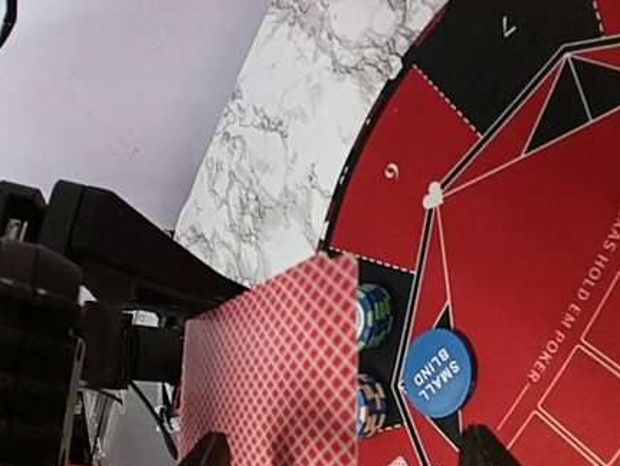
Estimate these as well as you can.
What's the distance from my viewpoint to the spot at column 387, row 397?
Looks like 28.2 cm.
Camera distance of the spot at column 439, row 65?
Maybe 30.0 cm.
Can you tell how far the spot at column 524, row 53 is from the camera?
Its depth is about 24.4 cm.
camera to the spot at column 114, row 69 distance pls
Depth: 56.5 cm.
